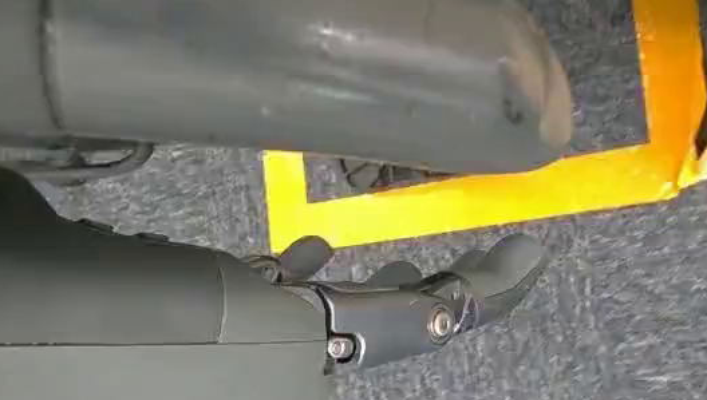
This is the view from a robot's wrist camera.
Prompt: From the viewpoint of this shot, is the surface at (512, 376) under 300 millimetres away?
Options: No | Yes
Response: No

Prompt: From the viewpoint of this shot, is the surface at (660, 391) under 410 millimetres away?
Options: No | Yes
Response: No

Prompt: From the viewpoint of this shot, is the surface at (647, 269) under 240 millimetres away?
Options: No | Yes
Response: No

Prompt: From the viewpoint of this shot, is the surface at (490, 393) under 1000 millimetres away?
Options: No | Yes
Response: Yes

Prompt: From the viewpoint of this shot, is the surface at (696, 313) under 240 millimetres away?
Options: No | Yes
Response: No

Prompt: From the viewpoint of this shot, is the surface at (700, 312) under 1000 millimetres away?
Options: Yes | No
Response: Yes

